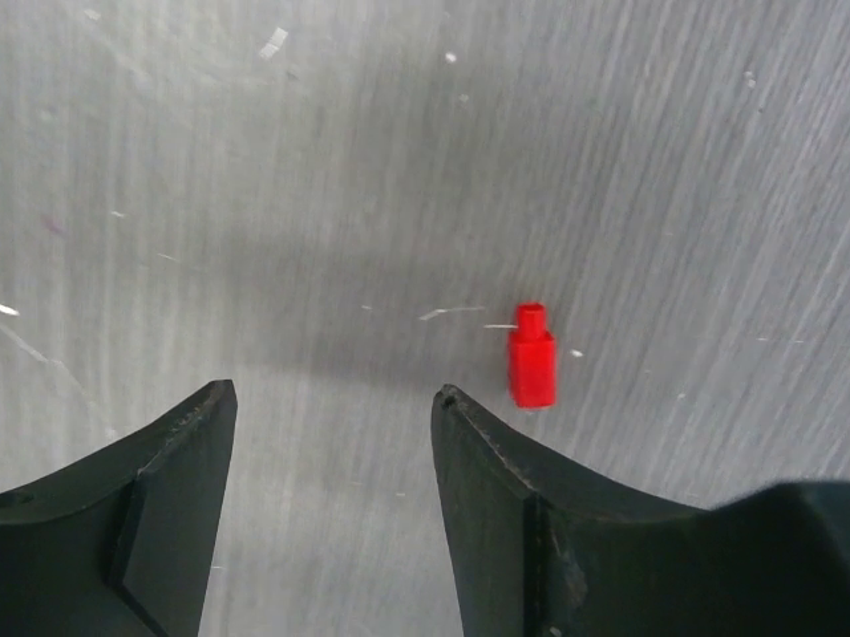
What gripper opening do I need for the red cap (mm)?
14
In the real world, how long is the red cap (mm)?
34
